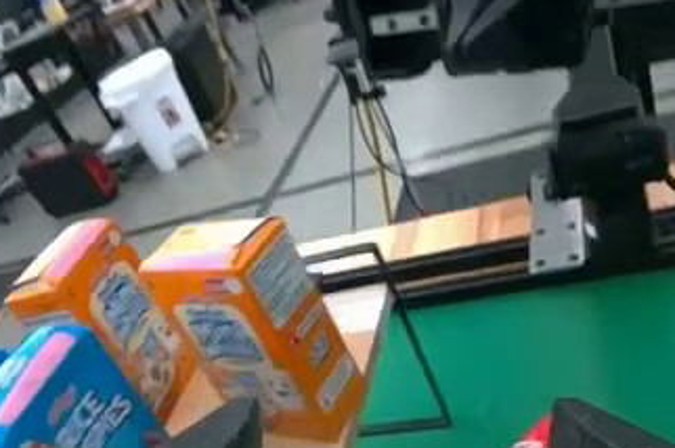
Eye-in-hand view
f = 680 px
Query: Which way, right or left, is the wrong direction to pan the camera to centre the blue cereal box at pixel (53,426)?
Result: Right.
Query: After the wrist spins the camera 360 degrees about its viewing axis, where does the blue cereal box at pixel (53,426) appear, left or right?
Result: Left.
